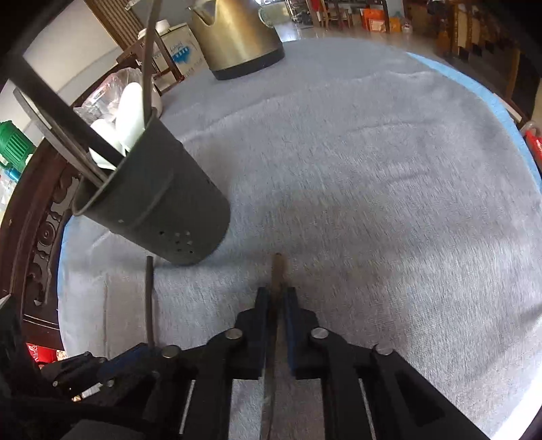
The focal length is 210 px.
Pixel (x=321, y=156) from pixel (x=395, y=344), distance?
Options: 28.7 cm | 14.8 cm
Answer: 14.8 cm
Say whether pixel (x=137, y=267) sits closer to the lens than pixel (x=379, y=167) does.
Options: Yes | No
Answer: No
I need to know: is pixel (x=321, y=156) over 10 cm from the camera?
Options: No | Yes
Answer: Yes
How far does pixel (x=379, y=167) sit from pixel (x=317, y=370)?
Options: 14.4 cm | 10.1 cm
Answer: 14.4 cm
